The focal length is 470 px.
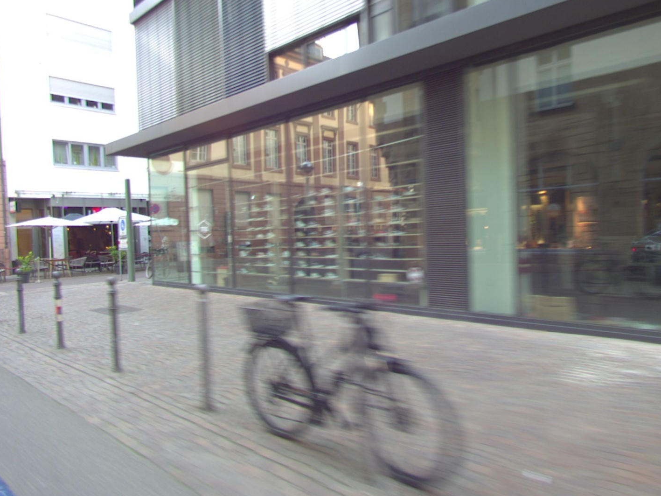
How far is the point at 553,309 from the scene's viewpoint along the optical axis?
20.1ft

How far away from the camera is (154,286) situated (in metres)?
13.7

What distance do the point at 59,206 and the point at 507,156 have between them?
21.9 m

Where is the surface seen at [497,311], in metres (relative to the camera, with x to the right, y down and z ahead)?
(2.53, 0.92, 6.92)

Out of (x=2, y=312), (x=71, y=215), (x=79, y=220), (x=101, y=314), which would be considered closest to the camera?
(x=101, y=314)

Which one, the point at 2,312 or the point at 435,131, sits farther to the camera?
the point at 2,312

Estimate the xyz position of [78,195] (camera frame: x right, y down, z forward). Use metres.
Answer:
(-12.12, -2.46, 22.90)

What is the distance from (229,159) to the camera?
1095cm

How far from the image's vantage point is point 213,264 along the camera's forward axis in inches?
526

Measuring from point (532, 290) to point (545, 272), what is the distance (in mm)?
311

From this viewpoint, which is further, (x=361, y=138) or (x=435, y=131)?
(x=361, y=138)

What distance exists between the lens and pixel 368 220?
813 cm

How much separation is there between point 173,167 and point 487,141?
74.5 ft

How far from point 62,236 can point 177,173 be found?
266 inches

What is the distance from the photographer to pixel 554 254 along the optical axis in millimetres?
5911

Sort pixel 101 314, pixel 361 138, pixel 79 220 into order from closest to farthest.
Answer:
pixel 361 138 → pixel 101 314 → pixel 79 220

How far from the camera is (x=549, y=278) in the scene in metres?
6.01

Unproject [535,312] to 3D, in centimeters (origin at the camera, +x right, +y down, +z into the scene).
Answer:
(284, 87, 634)

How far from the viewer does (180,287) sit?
1273 cm

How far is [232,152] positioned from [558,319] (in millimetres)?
7961

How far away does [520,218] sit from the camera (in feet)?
20.5

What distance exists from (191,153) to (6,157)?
43.7 feet

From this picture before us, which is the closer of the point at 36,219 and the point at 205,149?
the point at 205,149
